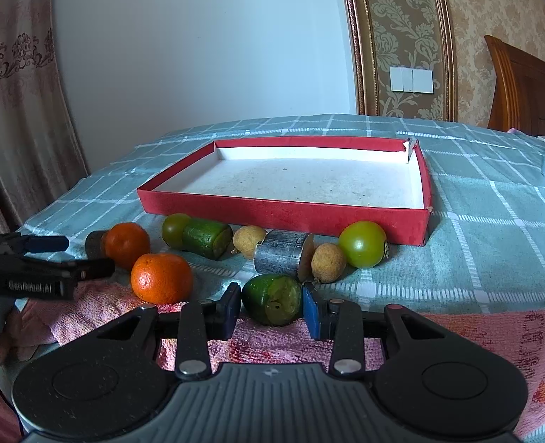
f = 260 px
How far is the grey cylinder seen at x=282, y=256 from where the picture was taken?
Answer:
Roughly 170 mm.
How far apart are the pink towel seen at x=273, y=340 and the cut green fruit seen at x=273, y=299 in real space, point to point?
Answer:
Estimated: 28 mm.
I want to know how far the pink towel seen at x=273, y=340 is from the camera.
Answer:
Somewhere near 135 mm.
